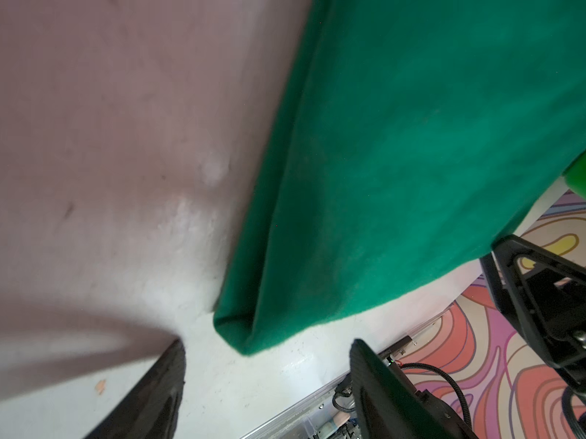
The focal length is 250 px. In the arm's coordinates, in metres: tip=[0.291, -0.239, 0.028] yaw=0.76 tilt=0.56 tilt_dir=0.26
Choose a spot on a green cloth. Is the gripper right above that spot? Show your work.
Green cloth: at (445, 104)
Spot straight below the gripper: (243, 313)
Offset right in the image ≈ 0.052 m
Offset up in the image ≈ 0.080 m
Image right, in the arm's axes = (cos(yaw), sin(yaw)) = (cos(0.76), sin(0.76)) = (0.725, 0.689)
Image up, in the arm's axes = (-sin(yaw), cos(yaw)) = (-0.689, 0.725)
Move = offset right × image right + offset up × image up = 0.052 × (0.725, 0.689) + 0.080 × (-0.689, 0.725) = (-0.017, 0.094) m
Target = tip + move = (0.291, -0.239) + (-0.017, 0.094) = (0.274, -0.145) m
Length of the move = √((-0.017)² + 0.094²) = 0.096 m
Lined up (within 0.02 m)? 0.096 ≥ 0.02, so no
